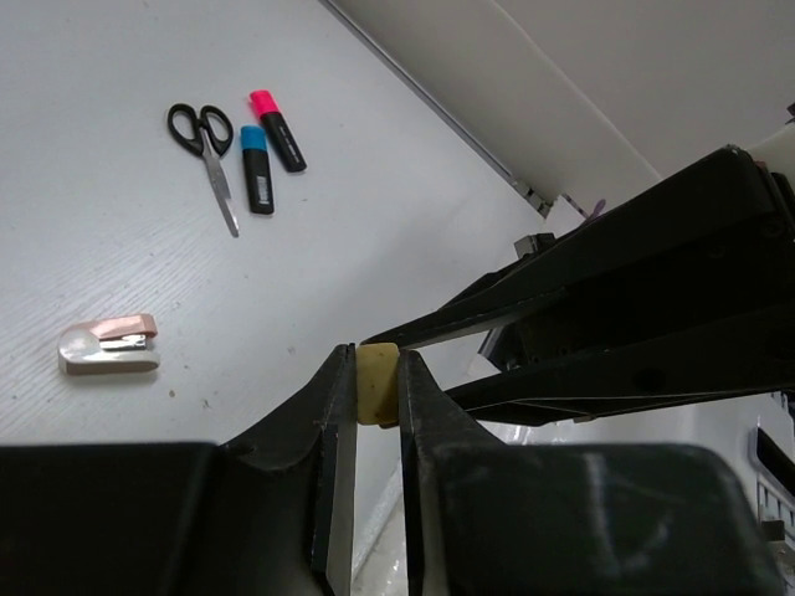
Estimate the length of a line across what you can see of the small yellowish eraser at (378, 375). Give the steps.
True size ≈ 2.2 cm
Edge pixels: (378, 344), (378, 424)
Size in pixels = 424 − 344 = 80 px
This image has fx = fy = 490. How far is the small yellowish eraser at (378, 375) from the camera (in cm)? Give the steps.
Depth = focal length × true size ÷ size in pixels = 490 × 2.2 ÷ 80 = 13.5 cm
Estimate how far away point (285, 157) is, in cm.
53.6
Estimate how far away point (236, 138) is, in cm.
52.1
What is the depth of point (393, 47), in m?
0.777
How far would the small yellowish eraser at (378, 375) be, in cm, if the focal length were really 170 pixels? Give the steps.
Depth = focal length × true size ÷ size in pixels = 170 × 2.2 ÷ 80 = 4.7 cm
